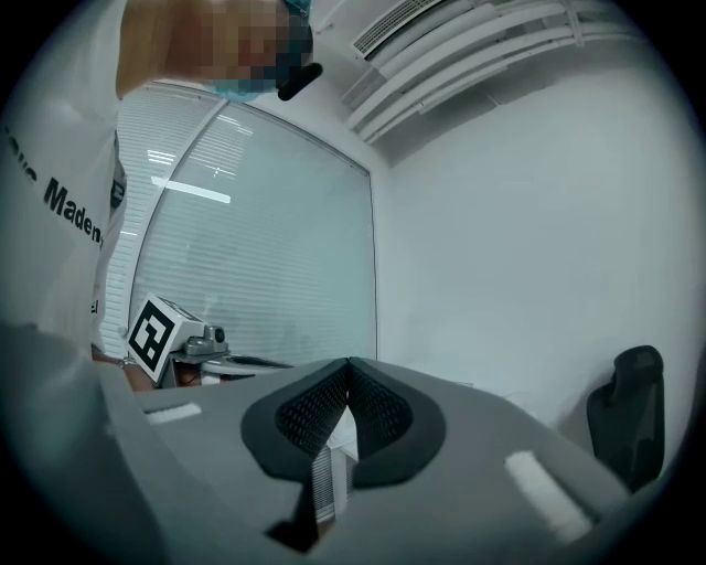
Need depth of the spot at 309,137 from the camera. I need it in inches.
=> approx. 36.2 inches
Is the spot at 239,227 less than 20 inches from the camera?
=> no
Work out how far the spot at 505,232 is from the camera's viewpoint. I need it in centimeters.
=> approx. 76.3 centimeters
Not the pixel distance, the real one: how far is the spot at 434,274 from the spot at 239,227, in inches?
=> approx. 45.4 inches
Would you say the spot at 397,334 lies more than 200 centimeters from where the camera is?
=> no
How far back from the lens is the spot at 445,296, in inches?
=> approx. 39.5 inches
